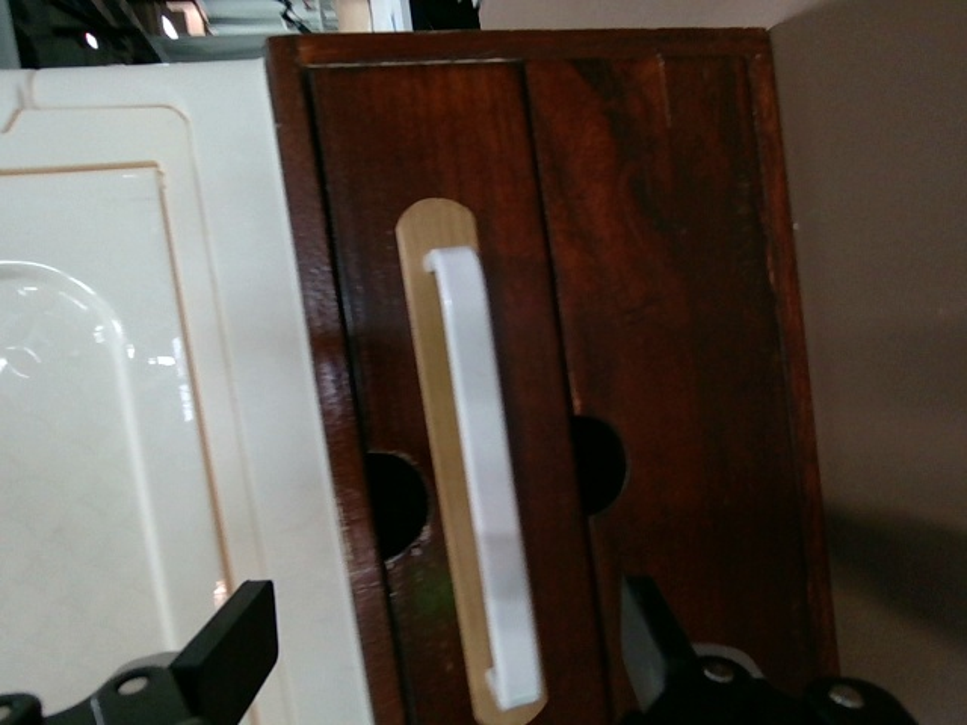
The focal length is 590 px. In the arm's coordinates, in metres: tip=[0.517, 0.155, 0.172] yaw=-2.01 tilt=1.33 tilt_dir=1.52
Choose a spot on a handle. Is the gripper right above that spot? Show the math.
Handle: at (484, 499)
Where the gripper would land: (923, 448)
Error right in the picture ≈ -0.027 m
Error up in the picture ≈ -0.007 m
Picture right, in the arm's axes = (cos(yaw), sin(yaw)) = (cos(-2.01), sin(-2.01)) = (-0.425, -0.905)
Picture up, in the arm's axes = (-sin(yaw), cos(yaw)) = (0.905, -0.425)
Move = error right × picture right + error up × picture up = -0.027 × (-0.425, -0.905) + (-0.007) × (0.905, -0.425) = (0.005, 0.027) m
New position = tip + move = (0.517, 0.155) + (0.005, 0.027) = (0.522, 0.182) m
Length of the move = √(0.005² + 0.027²) = 0.027 m
Lined up (within 0.02 m)? 0.027 ≥ 0.02, so no
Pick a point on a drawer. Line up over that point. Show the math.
Drawer: at (665, 302)
Where the gripper would land: (923, 448)
Error right in the picture ≈ -0.075 m
Error up in the picture ≈ 0.031 m
Picture right, in the arm's axes = (cos(yaw), sin(yaw)) = (cos(-2.01), sin(-2.01)) = (-0.425, -0.905)
Picture up, in the arm's axes = (-sin(yaw), cos(yaw)) = (0.905, -0.425)
Move = error right × picture right + error up × picture up = -0.075 × (-0.425, -0.905) + 0.031 × (0.905, -0.425) = (0.060, 0.055) m
New position = tip + move = (0.517, 0.155) + (0.060, 0.055) = (0.577, 0.210) m
Length of the move = √(0.060² + 0.055²) = 0.081 m
Lined up before the move (within 0.02 m)? 0.081 ≥ 0.02, so no
